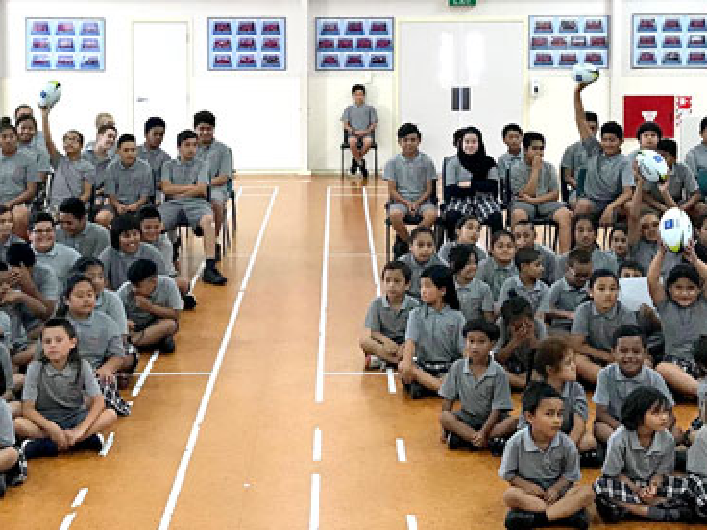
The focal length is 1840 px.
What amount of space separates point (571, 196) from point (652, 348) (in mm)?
4804

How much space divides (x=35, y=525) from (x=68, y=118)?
16.5 m

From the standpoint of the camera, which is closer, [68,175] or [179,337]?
[179,337]

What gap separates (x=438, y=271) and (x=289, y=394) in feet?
4.20

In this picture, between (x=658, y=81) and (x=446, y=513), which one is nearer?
(x=446, y=513)

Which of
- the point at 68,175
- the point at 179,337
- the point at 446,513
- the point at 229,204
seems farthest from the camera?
the point at 229,204

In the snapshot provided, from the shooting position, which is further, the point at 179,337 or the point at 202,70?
the point at 202,70

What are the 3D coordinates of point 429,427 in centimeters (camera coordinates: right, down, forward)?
(45, 97, 1102)

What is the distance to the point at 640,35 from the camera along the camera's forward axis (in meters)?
24.8

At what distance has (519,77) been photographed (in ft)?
82.3

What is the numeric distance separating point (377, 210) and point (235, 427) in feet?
34.6

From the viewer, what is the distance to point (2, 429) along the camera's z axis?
9.63 metres

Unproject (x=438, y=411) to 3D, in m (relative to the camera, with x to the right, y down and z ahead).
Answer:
(0.53, 0.91, 11.44)

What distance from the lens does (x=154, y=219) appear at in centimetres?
1436

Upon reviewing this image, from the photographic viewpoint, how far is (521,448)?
903 cm

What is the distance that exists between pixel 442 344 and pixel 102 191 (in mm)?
5553

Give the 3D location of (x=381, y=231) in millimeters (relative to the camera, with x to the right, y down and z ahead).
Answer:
(292, -355, 19491)

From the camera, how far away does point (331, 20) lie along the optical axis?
24996mm

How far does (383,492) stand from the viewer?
31.5ft

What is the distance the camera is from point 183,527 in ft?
29.3

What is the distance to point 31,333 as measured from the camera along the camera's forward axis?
12.5 meters

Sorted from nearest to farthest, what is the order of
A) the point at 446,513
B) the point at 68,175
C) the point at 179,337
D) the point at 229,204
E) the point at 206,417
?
1. the point at 446,513
2. the point at 206,417
3. the point at 179,337
4. the point at 68,175
5. the point at 229,204

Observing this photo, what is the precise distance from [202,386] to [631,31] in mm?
14099
